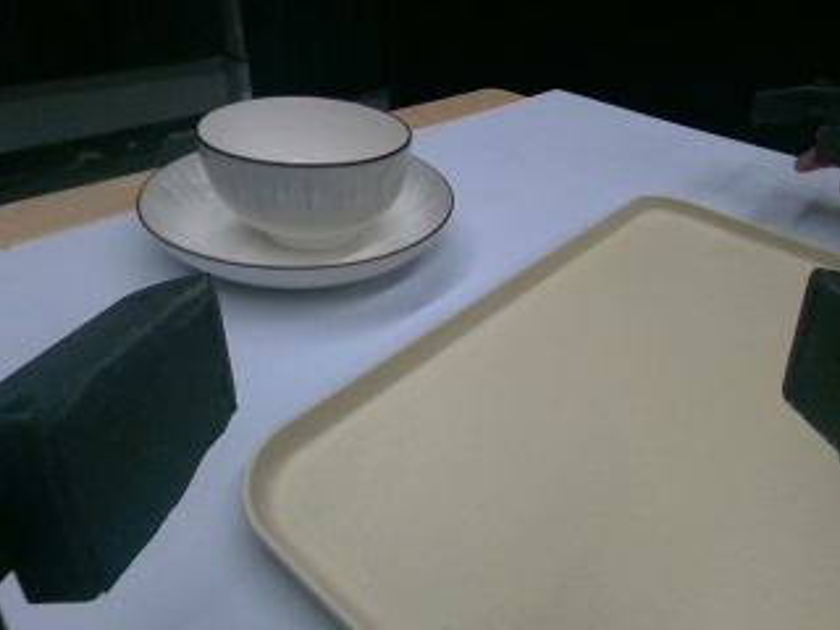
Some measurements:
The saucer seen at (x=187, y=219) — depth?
33.3 centimeters or so.
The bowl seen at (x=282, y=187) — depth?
27.4 centimeters or so.
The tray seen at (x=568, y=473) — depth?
22.4 centimeters or so.
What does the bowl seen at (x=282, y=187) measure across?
Close to 9.9 centimeters.
